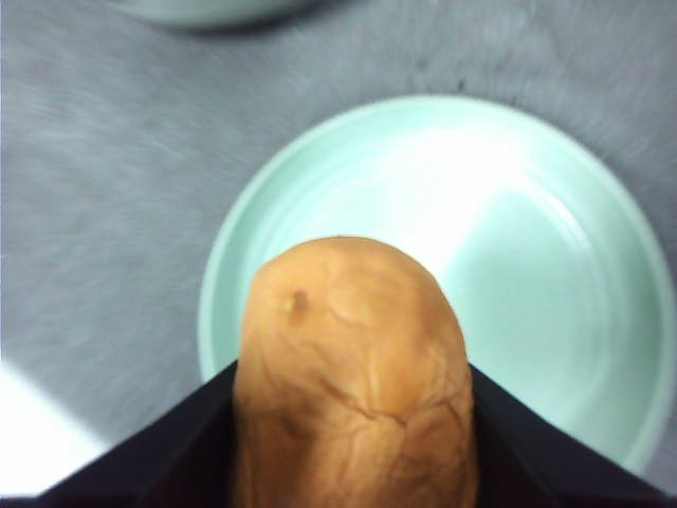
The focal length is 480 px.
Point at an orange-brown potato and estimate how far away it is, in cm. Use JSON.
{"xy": [353, 399], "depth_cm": 7.9}
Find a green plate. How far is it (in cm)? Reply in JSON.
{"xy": [542, 251], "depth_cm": 22.1}
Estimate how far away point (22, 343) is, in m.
0.264
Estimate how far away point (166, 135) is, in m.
0.276
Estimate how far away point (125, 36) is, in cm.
29.5
